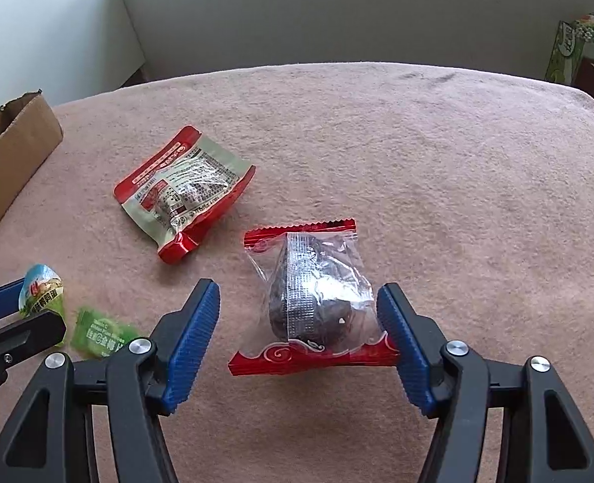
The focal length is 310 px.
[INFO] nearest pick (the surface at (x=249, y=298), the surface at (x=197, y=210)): The surface at (x=249, y=298).
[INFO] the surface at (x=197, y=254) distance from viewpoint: 15.7 cm.
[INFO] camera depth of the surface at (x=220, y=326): 13.2 cm.
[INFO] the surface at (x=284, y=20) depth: 55.8 cm.
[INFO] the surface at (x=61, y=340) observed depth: 11.8 cm.
